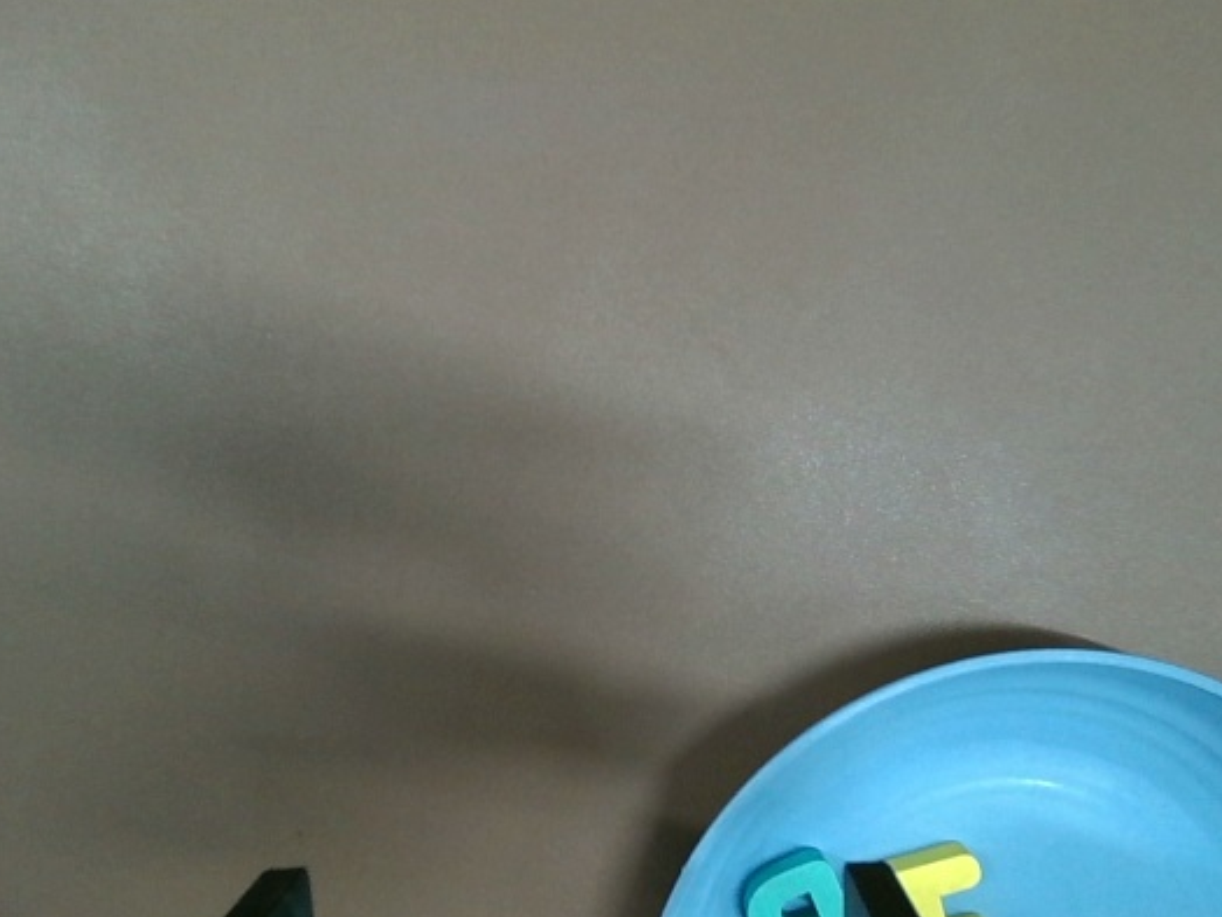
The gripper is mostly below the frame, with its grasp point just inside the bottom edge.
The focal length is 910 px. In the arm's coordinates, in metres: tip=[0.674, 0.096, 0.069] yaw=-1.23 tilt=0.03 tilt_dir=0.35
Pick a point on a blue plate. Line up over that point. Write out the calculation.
Blue plate: pixel (1176, 848)
Going straight down, the gripper lands at: (595, 753)
Gap right in the picture ≈ 0.152 m
Gap up in the picture ≈ -0.026 m
Picture right, in the arm's axes = (cos(yaw), sin(yaw)) = (cos(-1.23), sin(-1.23)) = (0.334, -0.942)
Picture up, in the arm's axes = (-sin(yaw), cos(yaw)) = (0.942, 0.334)
Move = gap right × picture right + gap up × picture up = 0.152 × (0.334, -0.942) + (-0.026) × (0.942, 0.334) = (0.026, -0.152) m
Target = tip + move = (0.674, 0.096) + (0.026, -0.152) = (0.700, -0.056) m
Length of the move = √(0.026² + (-0.152)²) = 0.154 m
Lined up before the move (within 0.02 m)? 0.154 ≥ 0.02, so no
